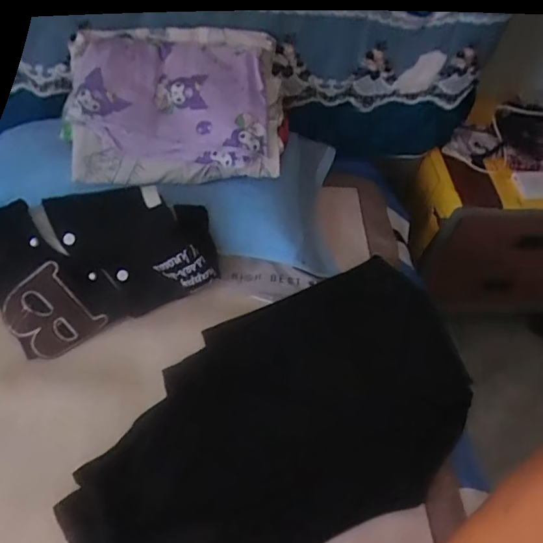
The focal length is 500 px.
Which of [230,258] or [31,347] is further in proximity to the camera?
[230,258]

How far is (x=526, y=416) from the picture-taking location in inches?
50.26

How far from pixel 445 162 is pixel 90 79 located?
2.174 ft

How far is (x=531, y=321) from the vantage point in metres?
1.308

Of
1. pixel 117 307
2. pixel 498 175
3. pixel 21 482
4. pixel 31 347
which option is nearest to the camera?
pixel 21 482

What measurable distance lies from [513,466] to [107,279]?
1093 millimetres

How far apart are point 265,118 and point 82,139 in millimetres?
268

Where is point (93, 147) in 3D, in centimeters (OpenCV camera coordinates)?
(-26.1, -18.1, 73.0)

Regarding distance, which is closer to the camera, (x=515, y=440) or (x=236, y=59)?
(x=236, y=59)

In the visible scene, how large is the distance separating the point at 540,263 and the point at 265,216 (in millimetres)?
750

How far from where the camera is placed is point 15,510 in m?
0.565

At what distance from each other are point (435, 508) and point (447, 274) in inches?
24.73

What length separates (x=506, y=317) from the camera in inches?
51.18

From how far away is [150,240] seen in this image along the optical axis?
2.316ft

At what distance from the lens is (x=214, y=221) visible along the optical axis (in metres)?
0.746

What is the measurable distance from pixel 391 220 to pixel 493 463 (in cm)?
71.7

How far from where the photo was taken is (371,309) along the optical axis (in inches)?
30.59

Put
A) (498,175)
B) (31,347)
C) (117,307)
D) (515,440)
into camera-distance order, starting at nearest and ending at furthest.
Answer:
(31,347), (117,307), (498,175), (515,440)

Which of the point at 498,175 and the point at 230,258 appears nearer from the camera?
the point at 230,258

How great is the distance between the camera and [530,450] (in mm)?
1264

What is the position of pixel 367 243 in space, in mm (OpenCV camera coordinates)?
(167, -48, 866)

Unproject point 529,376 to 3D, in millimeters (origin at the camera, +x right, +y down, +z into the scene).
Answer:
(665, 270, 1285)

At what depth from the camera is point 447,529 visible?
0.623 m
